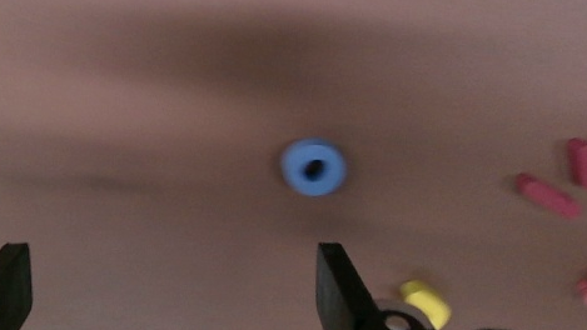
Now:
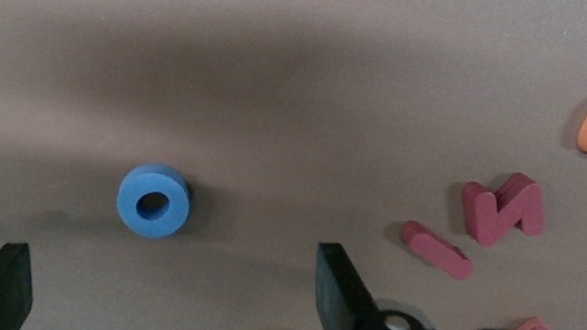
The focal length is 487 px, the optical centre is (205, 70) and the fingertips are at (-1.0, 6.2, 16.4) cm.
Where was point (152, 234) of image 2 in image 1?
[314, 192]
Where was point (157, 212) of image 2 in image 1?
[319, 175]
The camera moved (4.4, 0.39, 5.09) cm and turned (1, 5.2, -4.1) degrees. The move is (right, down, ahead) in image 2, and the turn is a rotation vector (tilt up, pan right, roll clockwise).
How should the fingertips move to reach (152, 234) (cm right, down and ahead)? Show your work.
Same point in image 1: (314, 192)
Lens distortion: small
Without the rotation = (314, 192) rotated by (-1, -5.2, 4.1) degrees = (260, 205)
Parallax in x = 260 - 152 = 108 px
Pixels from centre = 260 - 205 = 55 px
Depth = (focal length * move right - pixels from centre * move ahead) / parallax = (487 * 4.4 - 55 * 5.09) / 108 = (2142.8 - 279.95) / 108 = 1862.85 / 108 = 17.2 cm
Right of the camera = (x - centre x) * depth / focal length = (152 - 205) * 17.2 / 487 = -1.9 cm
Down from the camera = (y - centre y) * depth / focal length = (234 - 70) * 17.2 / 487 = 5.8 cm
From the fingertips = (right, down, depth) - fingertips = (-1.9, 5.8, 17.2) - (-1.0, 6.2, 16.4) = (-0.9, -0.4, 0.8) cm
Is that point where the fingertips would close? maybe
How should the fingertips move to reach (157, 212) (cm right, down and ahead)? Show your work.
Same point in image 1: (319, 175)
Lens distortion: small
Without the rotation = (319, 175) rotated by (-1, -5.2, 4.1) degrees = (266, 188)
Parallax in x = 266 - 157 = 109 px
Pixels from centre = 266 - 205 = 61 px
Depth = (focal length * move right - pixels from centre * move ahead) / parallax = (487 * 4.4 - 61 * 5.09) / 109 = (2142.8 - 310.49) / 109 = 1832.31 / 109 = 16.8 cm
Right of the camera = (x - centre x) * depth / focal length = (157 - 205) * 16.8 / 487 = -1.7 cm
Down from the camera = (y - centre y) * depth / focal length = (212 - 70) * 16.8 / 487 = 4.9 cm
From the fingertips = (right, down, depth) - fingertips = (-1.7, 4.9, 16.8) - (-1.0, 6.2, 16.4) = (-0.7, -1.3, 0.4) cm
Is that point where the fingertips would close? maybe
